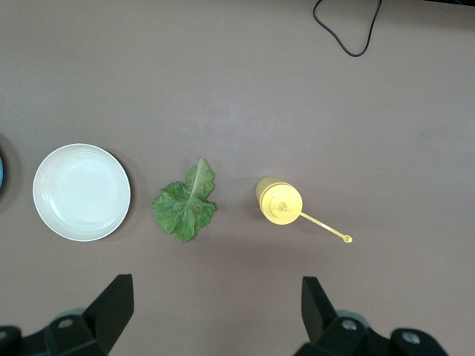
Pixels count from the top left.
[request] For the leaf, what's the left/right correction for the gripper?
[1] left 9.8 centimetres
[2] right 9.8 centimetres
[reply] [1]
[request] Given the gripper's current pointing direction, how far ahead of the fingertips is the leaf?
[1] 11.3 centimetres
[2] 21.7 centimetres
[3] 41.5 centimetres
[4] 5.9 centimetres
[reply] [3]
